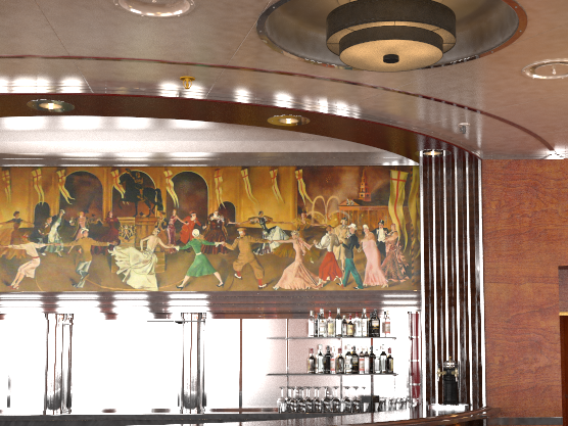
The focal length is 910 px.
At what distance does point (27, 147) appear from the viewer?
9.78 meters

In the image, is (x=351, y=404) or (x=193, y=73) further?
(x=351, y=404)

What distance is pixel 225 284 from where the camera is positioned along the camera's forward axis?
31.3ft

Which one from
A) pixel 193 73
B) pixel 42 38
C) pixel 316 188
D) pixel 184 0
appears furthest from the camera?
pixel 316 188

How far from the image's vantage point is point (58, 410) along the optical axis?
9468mm

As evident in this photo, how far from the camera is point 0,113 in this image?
757 cm

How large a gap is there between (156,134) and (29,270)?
197 cm

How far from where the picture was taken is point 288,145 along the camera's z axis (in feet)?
31.6

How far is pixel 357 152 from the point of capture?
957 cm

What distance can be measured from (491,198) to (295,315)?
2.40 meters

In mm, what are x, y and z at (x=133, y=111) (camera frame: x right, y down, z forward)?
(-1209, -812, 7449)

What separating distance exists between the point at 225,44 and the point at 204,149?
12.4ft

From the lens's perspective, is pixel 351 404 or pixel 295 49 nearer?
pixel 295 49

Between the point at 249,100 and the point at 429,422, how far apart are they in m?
3.00

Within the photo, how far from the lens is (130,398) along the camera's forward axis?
961 cm

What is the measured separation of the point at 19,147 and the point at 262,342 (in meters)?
3.27

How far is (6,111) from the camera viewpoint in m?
7.50

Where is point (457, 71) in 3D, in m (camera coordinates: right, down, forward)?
(1.24, -1.01, 6.45)

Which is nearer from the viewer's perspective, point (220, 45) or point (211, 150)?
point (220, 45)

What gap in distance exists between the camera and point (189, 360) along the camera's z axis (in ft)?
31.0

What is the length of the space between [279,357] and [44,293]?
2530 millimetres

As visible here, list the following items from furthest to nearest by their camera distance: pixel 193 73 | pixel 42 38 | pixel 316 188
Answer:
pixel 316 188 → pixel 193 73 → pixel 42 38

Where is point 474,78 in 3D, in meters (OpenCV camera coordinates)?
(1.40, -0.99, 6.61)
